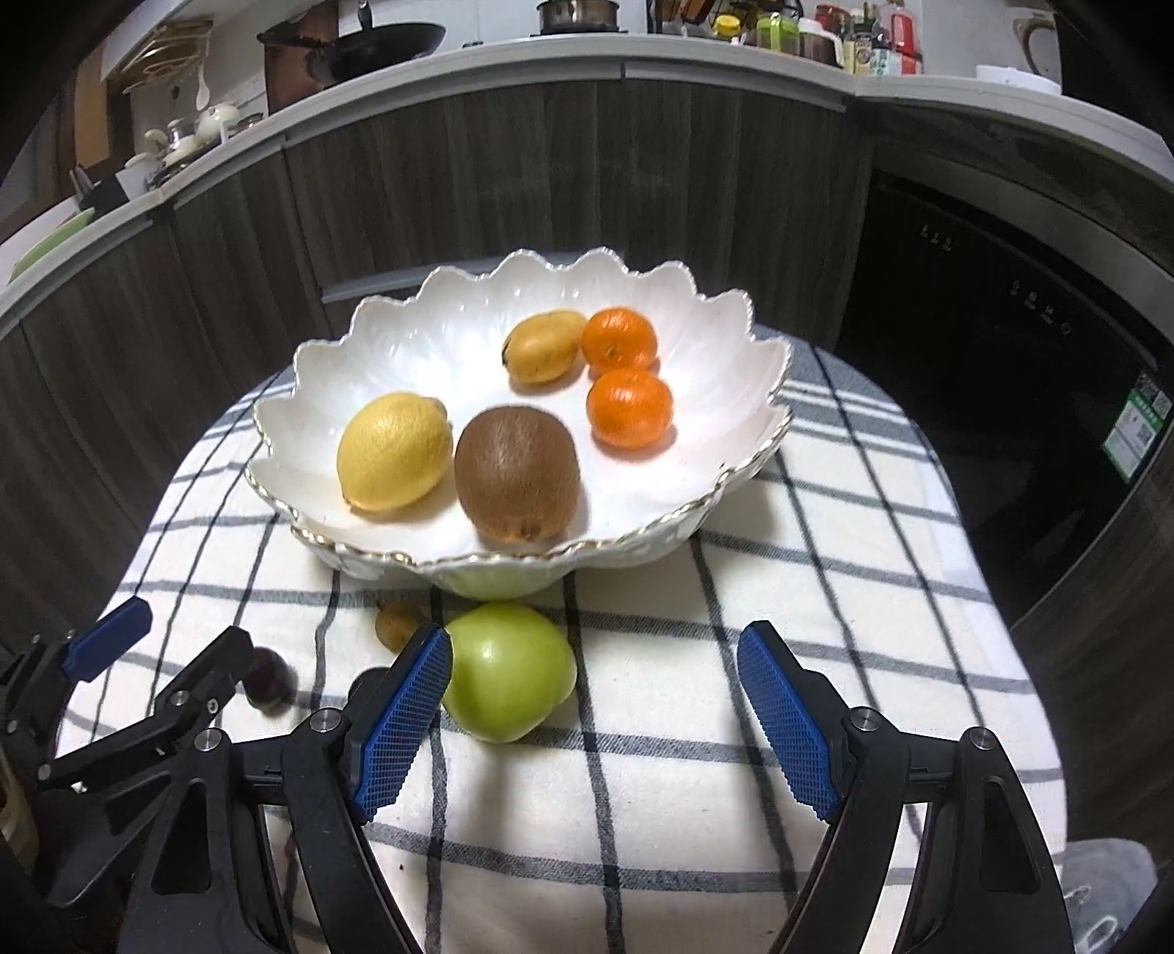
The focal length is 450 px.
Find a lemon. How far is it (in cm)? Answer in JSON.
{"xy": [393, 451], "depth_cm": 18.7}
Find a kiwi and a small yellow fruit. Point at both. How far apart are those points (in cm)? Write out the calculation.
Kiwi: at (515, 474), depth ~ 17.5 cm
Small yellow fruit: at (541, 346), depth ~ 26.5 cm
Gap across the image ~ 8.6 cm
Depth gap = 26.5 - 17.5 = 9.0 cm
Straight-line distance = sqrt(gap across the image**2 + depth gap**2) = sqrt(8.6**2 + 9.0**2) = 12.4 cm
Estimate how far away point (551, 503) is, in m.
0.180
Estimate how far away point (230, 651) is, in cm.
11.7
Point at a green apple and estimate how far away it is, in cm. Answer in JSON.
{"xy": [511, 672], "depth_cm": 12.9}
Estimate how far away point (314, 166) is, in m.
0.502
